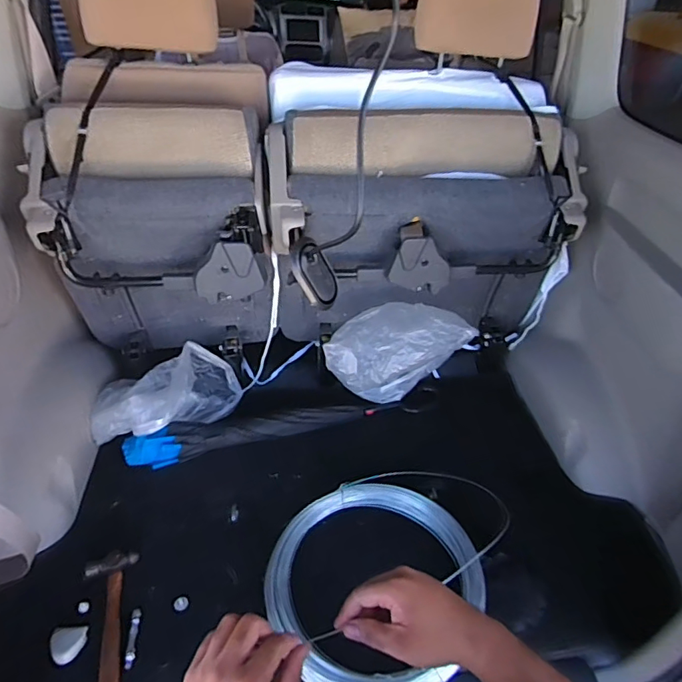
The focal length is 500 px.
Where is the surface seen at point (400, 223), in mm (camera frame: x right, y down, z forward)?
(134, -262, 1111)

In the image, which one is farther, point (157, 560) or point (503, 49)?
point (503, 49)

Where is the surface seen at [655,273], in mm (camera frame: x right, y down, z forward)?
(646, -139, 1000)

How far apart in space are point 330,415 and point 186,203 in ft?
1.996

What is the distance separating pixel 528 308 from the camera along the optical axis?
4.798ft

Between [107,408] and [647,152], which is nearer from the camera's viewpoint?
[647,152]

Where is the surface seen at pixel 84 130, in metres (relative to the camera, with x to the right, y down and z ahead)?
(-0.528, -0.434, 1.057)

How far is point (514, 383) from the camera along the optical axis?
58.10 inches

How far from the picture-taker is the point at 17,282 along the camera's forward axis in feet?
3.548

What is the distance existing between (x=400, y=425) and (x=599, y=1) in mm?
1102

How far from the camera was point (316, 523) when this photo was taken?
1038mm

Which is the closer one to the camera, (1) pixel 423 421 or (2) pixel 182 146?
(2) pixel 182 146

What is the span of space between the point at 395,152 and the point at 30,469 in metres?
1.022

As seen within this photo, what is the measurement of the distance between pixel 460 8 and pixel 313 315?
81.1cm

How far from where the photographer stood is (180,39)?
1.181 meters

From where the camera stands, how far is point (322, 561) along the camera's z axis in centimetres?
100.0

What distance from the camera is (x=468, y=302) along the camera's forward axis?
1385 mm

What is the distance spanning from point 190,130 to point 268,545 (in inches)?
35.17

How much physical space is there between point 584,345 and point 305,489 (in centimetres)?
78.2

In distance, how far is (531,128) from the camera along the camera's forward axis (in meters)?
1.148

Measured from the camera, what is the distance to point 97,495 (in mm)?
1135
